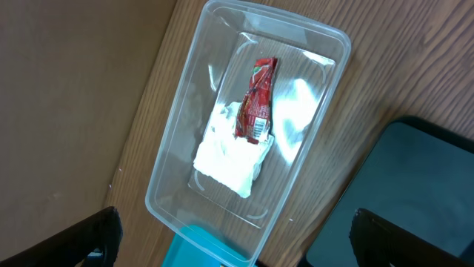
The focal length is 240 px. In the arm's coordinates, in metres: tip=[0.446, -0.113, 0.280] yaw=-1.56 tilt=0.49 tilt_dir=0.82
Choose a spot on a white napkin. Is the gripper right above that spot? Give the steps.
White napkin: at (229, 158)
Spot straight below the gripper: (305, 139)
Gap right in the image ≈ -0.114 m
Gap up in the image ≈ -0.035 m
Image right, in the arm's axes = (cos(yaw), sin(yaw)) = (cos(-1.56), sin(-1.56)) = (0.011, -1.000)
Image up, in the arm's axes = (-sin(yaw), cos(yaw)) = (1.000, 0.011)
Move = gap right × image right + gap up × image up = -0.114 × (0.011, -1.000) + (-0.035) × (1.000, 0.011) = (-0.036, 0.114) m
New position = tip + move = (0.446, -0.113) + (-0.036, 0.114) = (0.410, 0.001) m
Length of the move = √((-0.036)² + 0.114²) = 0.120 m
Lined up (within 0.02 m)? 0.120 ≥ 0.02, so no
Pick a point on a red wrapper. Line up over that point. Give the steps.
Red wrapper: at (252, 127)
Spot straight below the gripper: (305, 139)
Gap right in the image ≈ -0.073 m
Gap up in the image ≈ 0.018 m
Image right, in the arm's axes = (cos(yaw), sin(yaw)) = (cos(-1.56), sin(-1.56)) = (0.011, -1.000)
Image up, in the arm's axes = (-sin(yaw), cos(yaw)) = (1.000, 0.011)
Move = gap right × image right + gap up × image up = -0.073 × (0.011, -1.000) + 0.018 × (1.000, 0.011) = (0.017, 0.073) m
New position = tip + move = (0.446, -0.113) + (0.017, 0.073) = (0.463, -0.040) m
Length of the move = √(0.017² + 0.073²) = 0.075 m
Lined up to begin with (within 0.02 m)? 0.075 ≥ 0.02, so no
